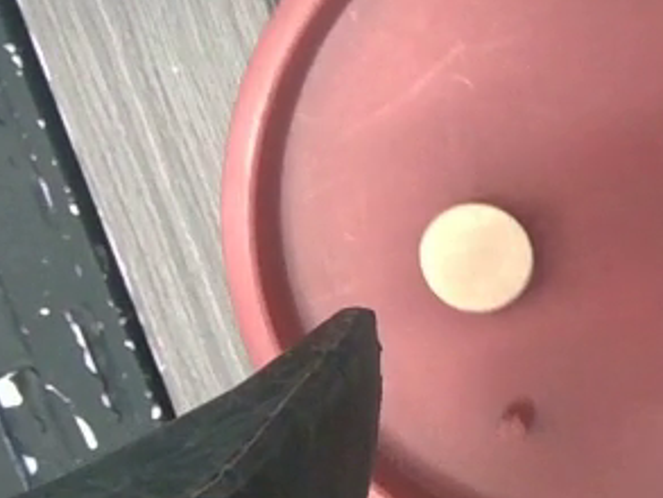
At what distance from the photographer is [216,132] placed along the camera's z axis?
14.51 inches

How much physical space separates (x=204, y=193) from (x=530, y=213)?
209 mm

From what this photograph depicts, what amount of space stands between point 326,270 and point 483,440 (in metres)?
0.04

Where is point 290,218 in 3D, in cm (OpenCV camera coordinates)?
(-0.7, -0.6, 19.3)

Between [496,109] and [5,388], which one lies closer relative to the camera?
[496,109]

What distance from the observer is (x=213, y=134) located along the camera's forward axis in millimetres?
369

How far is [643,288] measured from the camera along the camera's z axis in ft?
0.58

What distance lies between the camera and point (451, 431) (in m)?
0.19

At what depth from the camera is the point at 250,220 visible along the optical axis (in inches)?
7.37

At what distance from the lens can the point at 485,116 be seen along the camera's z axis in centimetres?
18.0

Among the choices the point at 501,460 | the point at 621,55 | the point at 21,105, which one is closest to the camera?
the point at 621,55

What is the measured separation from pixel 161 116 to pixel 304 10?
0.20 m

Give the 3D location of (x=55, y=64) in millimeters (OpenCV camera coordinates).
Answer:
(-96, -67, 382)

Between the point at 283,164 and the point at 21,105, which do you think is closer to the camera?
the point at 283,164

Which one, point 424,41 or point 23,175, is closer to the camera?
point 424,41

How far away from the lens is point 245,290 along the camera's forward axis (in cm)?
19.0

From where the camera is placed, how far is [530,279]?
0.18m

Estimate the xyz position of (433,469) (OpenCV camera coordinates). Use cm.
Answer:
(2.1, 4.4, 19.5)

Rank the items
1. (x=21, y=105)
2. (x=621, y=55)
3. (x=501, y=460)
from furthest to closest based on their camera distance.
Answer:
(x=21, y=105)
(x=501, y=460)
(x=621, y=55)

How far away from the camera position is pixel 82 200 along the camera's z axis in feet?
1.28

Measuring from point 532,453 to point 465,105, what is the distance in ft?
0.23

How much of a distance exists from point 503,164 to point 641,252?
3.1 cm
